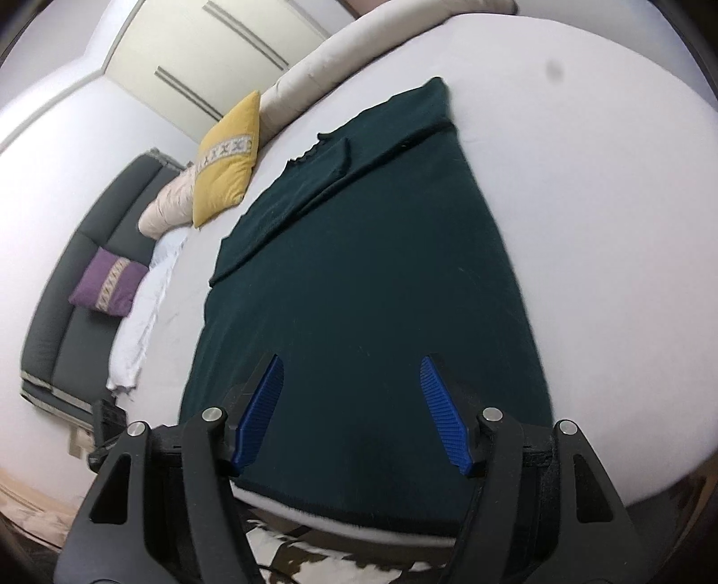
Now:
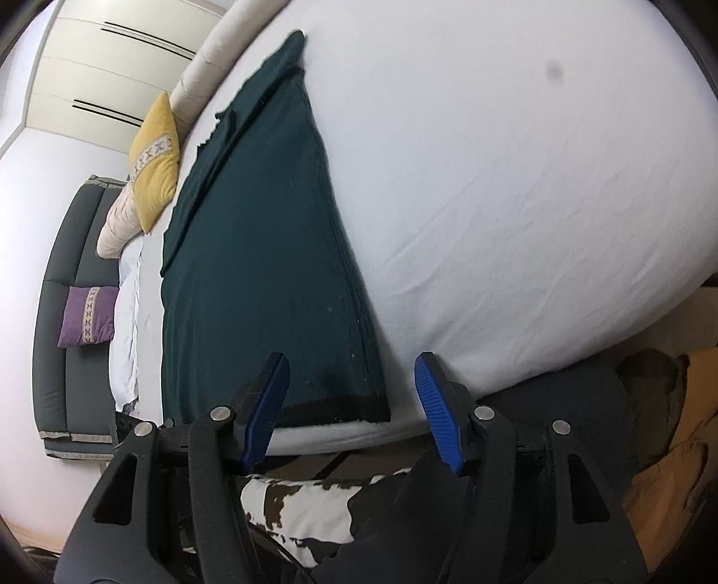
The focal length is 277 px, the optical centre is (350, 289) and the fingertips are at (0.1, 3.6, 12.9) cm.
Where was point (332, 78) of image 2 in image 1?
[504, 152]
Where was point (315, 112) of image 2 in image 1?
[481, 181]
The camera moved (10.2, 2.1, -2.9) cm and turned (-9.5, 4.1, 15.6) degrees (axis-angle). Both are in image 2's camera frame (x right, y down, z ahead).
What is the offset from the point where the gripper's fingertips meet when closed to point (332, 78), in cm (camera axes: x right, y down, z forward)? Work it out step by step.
Match in image 1: (504, 152)
Lens distortion: too large to triangulate
Depth ~ 21.7 cm
Right of the camera ~ -1.8 cm
Down from the camera ~ -20.9 cm
Offset = (right, down, depth) - fingertips = (-1.8, -20.9, 21.7) - (0.1, 3.6, 12.9) = (-1.9, -24.5, 8.8) cm
Between the fingers? no
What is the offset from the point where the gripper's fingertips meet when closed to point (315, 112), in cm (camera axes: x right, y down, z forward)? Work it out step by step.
Match in image 1: (481, 181)
Lens distortion: too large to triangulate
Depth ~ 22.2 cm
Right of the camera ~ -3.3 cm
Down from the camera ~ -16.7 cm
Offset = (right, down, depth) - fingertips = (-3.3, -16.7, 22.2) - (0.1, 3.6, 12.9) = (-3.4, -20.3, 9.3) cm
Between the fingers? no
